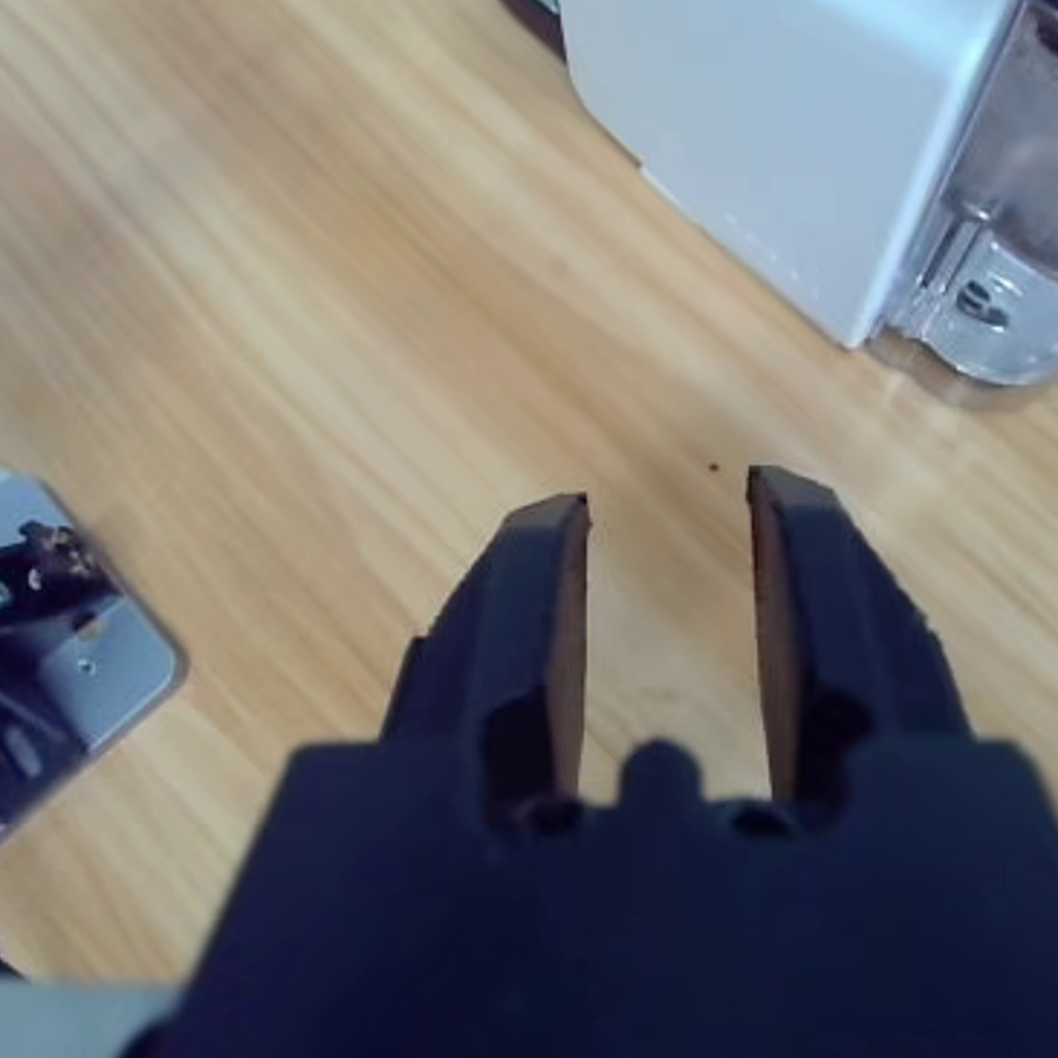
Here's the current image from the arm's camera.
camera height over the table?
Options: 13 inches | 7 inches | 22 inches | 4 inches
13 inches
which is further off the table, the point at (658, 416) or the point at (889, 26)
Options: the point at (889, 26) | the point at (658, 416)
the point at (889, 26)
